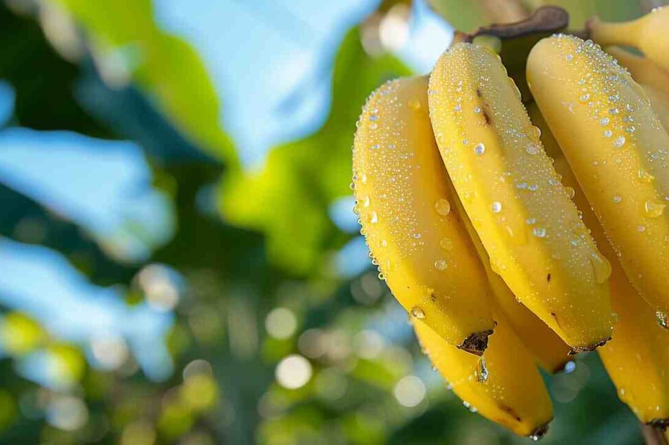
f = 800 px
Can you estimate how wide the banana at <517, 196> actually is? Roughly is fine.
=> I'd say 4 cm.
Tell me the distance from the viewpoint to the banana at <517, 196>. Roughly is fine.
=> 30 cm from the camera.
